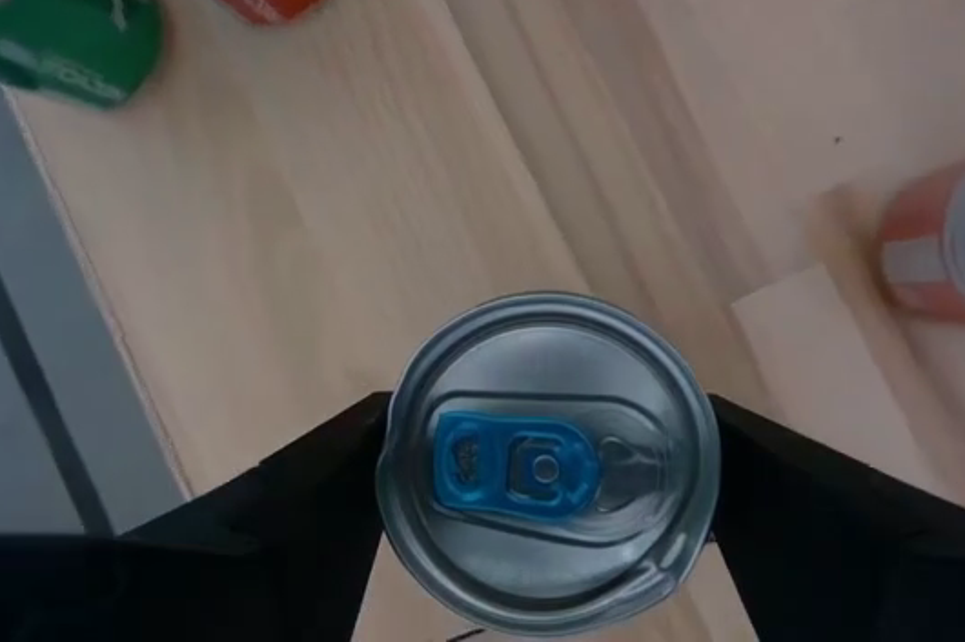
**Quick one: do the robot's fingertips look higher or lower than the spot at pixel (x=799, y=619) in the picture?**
higher

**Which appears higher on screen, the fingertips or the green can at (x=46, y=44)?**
the green can at (x=46, y=44)

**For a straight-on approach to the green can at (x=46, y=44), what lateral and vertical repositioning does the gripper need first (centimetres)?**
left by 16.7, up by 7.7

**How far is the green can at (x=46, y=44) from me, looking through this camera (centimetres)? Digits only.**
20.3

